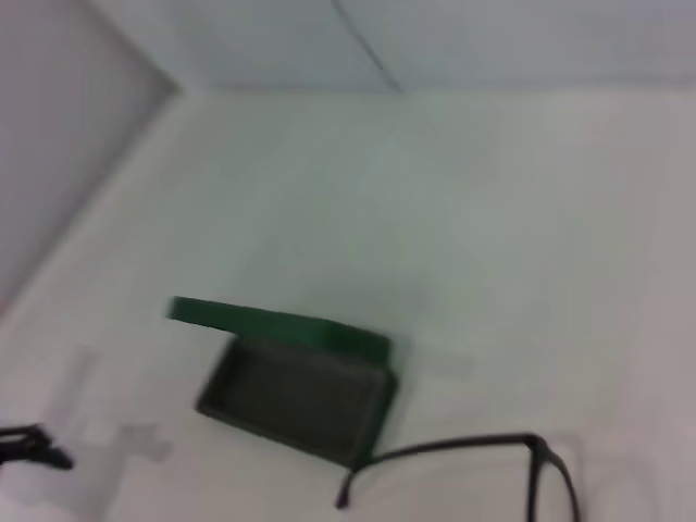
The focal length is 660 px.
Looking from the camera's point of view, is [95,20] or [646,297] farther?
[95,20]

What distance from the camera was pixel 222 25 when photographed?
2.204 feet

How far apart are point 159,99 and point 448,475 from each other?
2.230 feet

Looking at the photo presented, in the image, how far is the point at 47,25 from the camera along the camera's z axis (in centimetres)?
75.6

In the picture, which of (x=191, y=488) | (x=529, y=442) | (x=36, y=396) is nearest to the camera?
(x=529, y=442)

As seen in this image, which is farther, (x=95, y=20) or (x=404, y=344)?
(x=95, y=20)

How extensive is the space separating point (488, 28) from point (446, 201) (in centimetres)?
12.7

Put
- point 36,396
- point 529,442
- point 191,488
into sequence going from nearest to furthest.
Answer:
point 529,442, point 191,488, point 36,396

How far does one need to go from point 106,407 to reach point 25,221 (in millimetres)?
312

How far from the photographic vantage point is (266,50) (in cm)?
66.9

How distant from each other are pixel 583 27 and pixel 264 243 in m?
0.311

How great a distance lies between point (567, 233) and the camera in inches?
16.71

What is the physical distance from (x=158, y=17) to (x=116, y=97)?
15.3 centimetres

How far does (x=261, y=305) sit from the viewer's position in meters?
0.552

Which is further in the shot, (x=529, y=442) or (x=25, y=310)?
(x=25, y=310)

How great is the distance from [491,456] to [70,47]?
26.86 inches

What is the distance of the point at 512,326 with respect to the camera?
16.12 inches

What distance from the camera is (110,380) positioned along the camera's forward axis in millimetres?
608

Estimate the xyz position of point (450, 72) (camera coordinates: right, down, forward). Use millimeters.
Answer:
(79, -157, 544)

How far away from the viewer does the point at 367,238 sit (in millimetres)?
522

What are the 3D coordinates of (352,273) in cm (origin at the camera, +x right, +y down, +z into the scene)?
(-0.2, 0.8, 51.0)

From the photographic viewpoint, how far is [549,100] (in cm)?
49.6

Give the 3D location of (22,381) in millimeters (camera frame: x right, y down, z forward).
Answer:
(-346, 123, 692)
